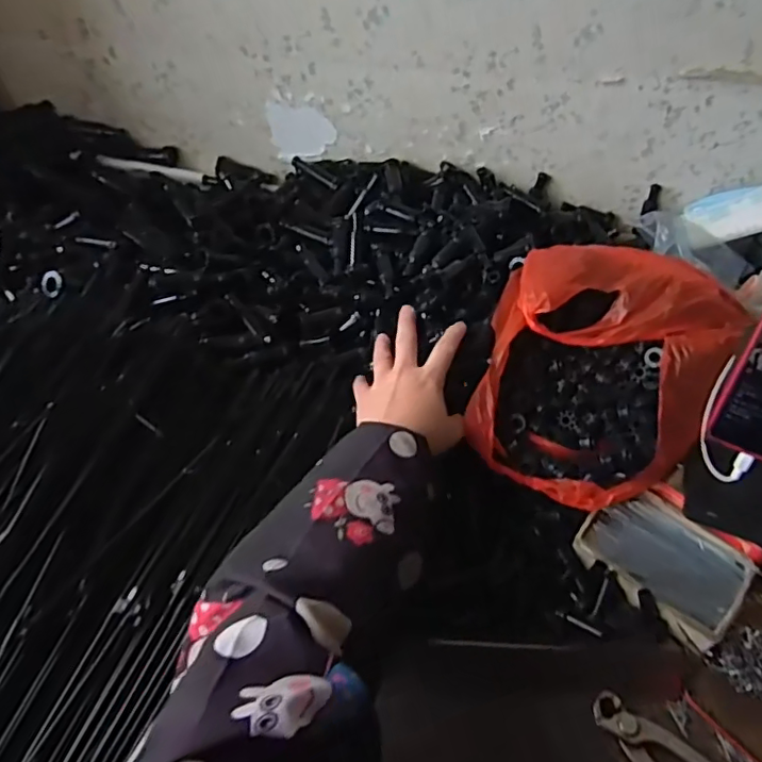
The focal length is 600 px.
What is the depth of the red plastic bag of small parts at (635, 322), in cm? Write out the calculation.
Opposite edges: (672, 256), (552, 500)
Physical span ≈ 25.0 cm
Span in pixels = √((672 - 552)² + (500 - 256)²) = 272 px
Depth = focal length · physical span / span in pixels = 600 · 25.0 / 272 = 55.1 cm
